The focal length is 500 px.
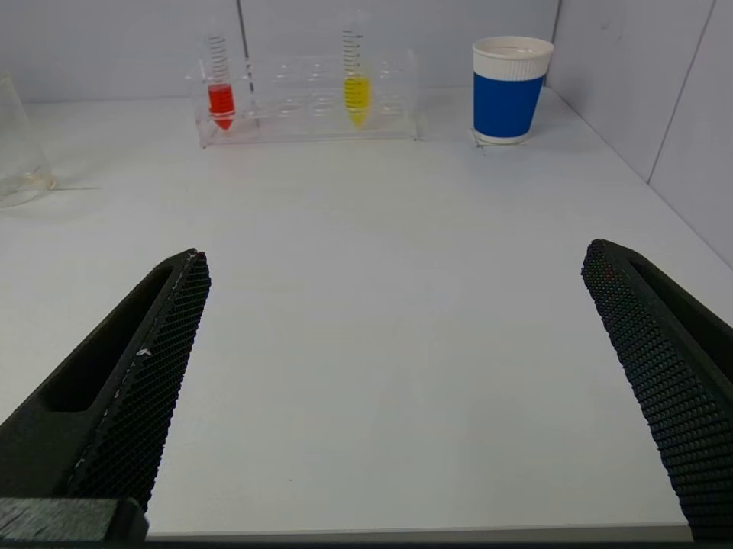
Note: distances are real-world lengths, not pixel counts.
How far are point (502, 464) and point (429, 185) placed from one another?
0.282 m

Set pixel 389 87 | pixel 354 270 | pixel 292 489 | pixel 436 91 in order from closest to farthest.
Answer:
pixel 292 489 < pixel 354 270 < pixel 389 87 < pixel 436 91

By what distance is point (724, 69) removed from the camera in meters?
0.353

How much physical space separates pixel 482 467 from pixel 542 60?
0.392m

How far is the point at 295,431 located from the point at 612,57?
48.4 centimetres

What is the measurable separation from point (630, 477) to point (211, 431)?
20.3 centimetres

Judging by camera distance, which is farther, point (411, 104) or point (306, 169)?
point (411, 104)

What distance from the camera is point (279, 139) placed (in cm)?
55.1

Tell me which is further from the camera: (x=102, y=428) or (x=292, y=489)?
(x=292, y=489)

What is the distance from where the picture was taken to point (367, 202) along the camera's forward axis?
43.8cm

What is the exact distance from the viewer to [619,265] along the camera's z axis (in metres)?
0.110

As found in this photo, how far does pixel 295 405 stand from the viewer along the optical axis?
0.868ft

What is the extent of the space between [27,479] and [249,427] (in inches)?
7.78

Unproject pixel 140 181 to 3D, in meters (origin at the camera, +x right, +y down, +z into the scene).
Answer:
(-0.221, -0.092, 0.482)

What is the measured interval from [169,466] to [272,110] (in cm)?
45.3

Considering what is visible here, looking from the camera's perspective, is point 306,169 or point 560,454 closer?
point 560,454

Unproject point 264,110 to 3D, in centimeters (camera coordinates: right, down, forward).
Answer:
(-12.1, -19.4, 59.0)

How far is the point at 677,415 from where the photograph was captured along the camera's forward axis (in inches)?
3.44

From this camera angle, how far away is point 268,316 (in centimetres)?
32.3

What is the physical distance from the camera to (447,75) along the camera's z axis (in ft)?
2.212

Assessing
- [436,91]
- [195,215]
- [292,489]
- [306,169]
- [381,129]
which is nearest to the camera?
[292,489]

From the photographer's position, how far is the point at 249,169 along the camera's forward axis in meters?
0.497

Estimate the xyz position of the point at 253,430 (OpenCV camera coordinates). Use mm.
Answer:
(-58, 80, 253)
